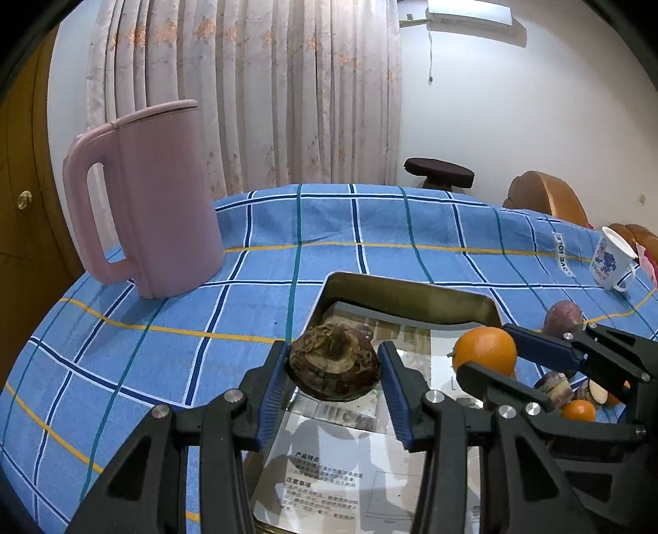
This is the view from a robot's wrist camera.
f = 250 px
Question: Can you estimate how wide the dark fruit at x=332, y=362 actually is?
Answer: Close to 1.5 inches.

Question: How far is the dark fruit at x=332, y=362 from where the picture was taken?
Answer: 3.9 inches or so.

